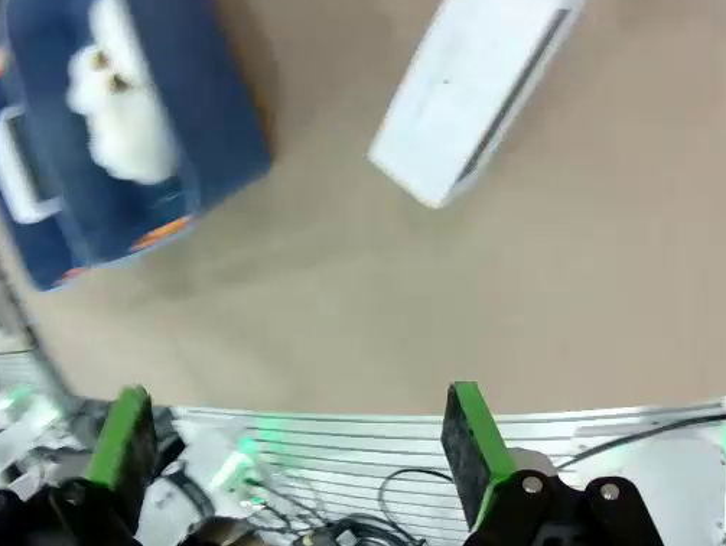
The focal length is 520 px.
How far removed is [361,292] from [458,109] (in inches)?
8.37

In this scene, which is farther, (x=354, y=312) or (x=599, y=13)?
(x=354, y=312)

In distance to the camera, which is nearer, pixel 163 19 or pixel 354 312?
pixel 163 19

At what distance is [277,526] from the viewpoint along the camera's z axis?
1032 millimetres

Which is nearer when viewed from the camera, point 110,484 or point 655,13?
point 110,484

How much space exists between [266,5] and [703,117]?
300mm

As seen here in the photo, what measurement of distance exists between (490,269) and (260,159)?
0.619ft

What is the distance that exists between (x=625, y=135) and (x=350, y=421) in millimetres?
611

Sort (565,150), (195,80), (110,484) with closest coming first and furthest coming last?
(110,484)
(565,150)
(195,80)

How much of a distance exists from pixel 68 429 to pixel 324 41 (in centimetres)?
198.8

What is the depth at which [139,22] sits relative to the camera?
0.967 ft

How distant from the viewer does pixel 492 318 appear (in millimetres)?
372

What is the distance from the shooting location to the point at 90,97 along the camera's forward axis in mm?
396

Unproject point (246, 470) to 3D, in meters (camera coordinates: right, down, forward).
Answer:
(-0.219, 0.376, 0.930)

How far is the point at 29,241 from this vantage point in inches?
22.12

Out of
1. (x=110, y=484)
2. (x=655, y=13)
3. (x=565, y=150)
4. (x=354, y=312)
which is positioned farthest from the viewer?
(x=354, y=312)

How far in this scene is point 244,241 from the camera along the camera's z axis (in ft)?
1.52

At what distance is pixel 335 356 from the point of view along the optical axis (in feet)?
1.56

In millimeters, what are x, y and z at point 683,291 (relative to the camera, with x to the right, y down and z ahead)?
(203, 13, 289)

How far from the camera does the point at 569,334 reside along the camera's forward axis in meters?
0.35

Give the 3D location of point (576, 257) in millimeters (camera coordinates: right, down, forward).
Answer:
(138, -9, 318)

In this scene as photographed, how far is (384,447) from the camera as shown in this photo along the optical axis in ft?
2.50

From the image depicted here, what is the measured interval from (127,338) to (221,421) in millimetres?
368
